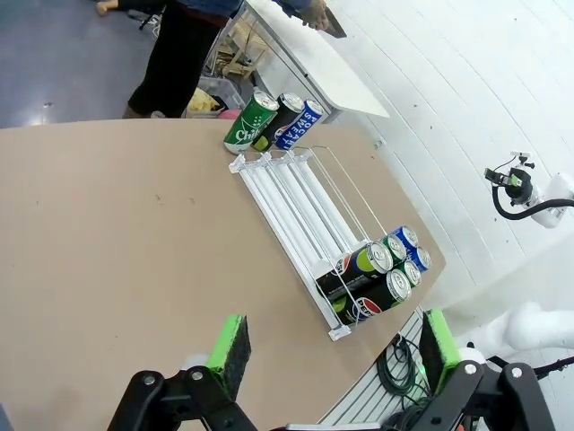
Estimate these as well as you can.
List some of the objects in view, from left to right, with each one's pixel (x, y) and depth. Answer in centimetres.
clear plastic bin: [223, 88], 219.5 cm
green soda can: [262, 108], 55.6 cm
black soda can: [291, 105], 61.3 cm
white wire can rack: [301, 201], 68.5 cm
blue soda can: [312, 111], 67.7 cm
white table: [326, 72], 132.0 cm
black soda can: [372, 261], 48.4 cm
black soda can: [395, 288], 48.0 cm
blue soda can: [406, 234], 60.9 cm
blue soda can: [420, 256], 60.0 cm

